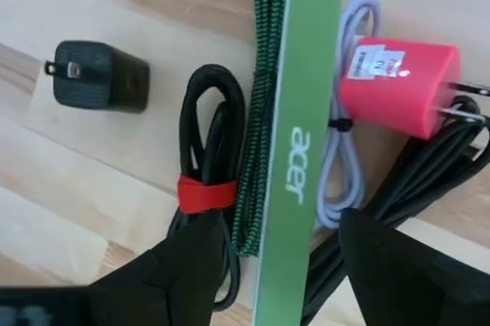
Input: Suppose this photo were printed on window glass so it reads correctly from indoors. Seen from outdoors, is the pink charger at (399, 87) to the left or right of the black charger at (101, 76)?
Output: left
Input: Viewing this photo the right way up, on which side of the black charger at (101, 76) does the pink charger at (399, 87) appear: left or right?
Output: right
